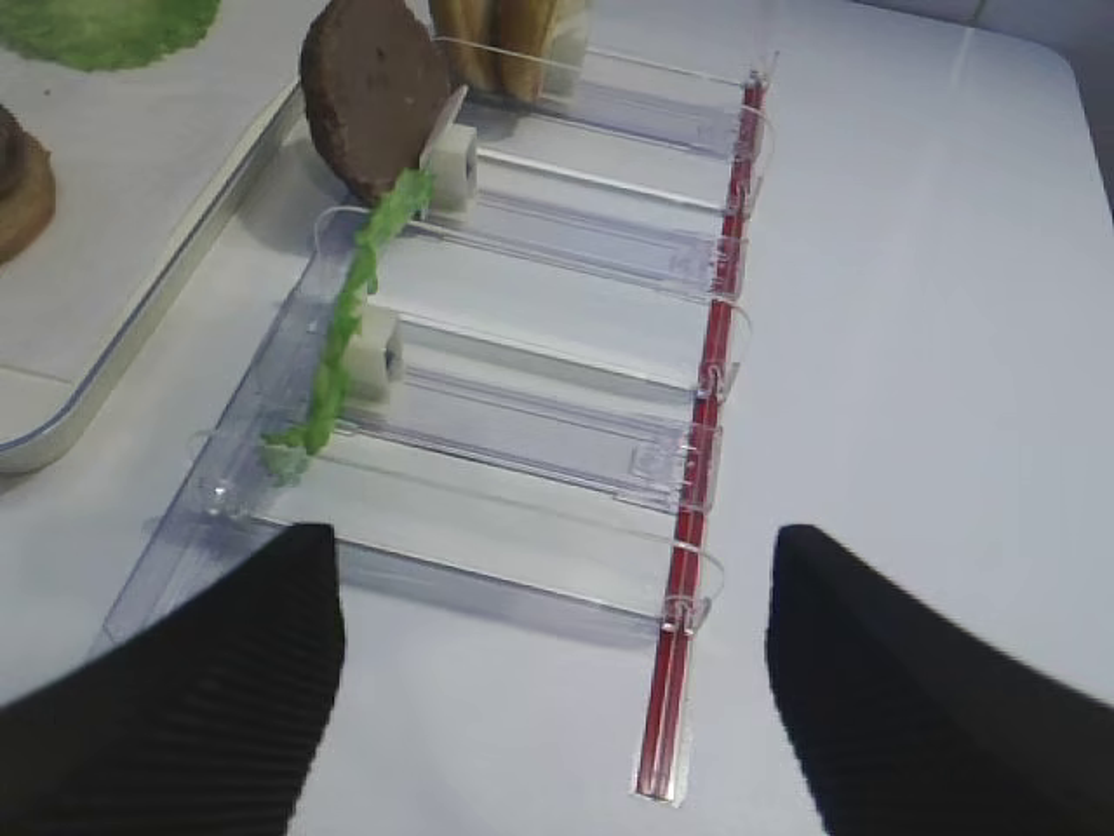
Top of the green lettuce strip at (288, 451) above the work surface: 11 cm
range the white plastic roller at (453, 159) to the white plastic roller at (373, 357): 11 cm
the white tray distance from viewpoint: 40 cm
